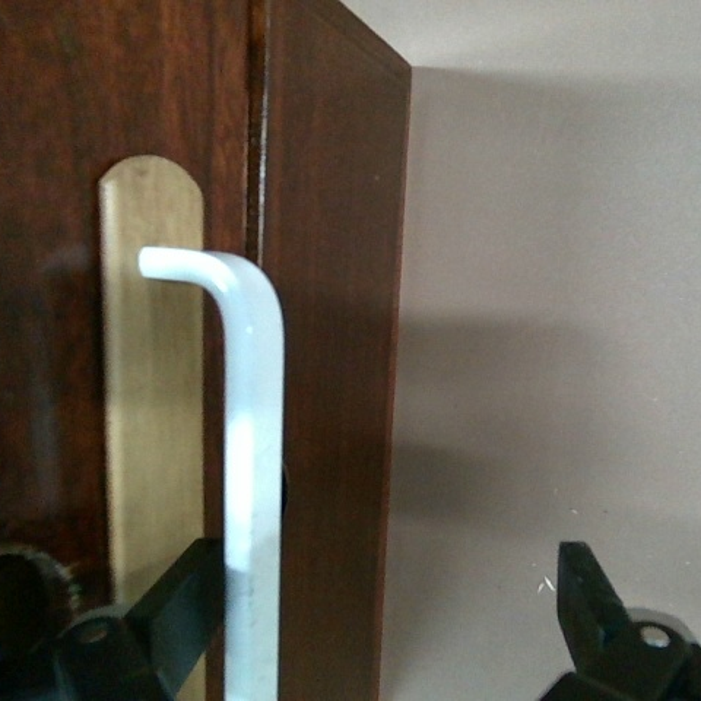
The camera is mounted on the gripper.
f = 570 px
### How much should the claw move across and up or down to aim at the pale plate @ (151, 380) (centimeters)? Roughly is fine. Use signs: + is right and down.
-6, -6

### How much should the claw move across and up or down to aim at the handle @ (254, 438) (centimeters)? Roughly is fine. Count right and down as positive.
-3, -5

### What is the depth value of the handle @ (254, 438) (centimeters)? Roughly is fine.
13

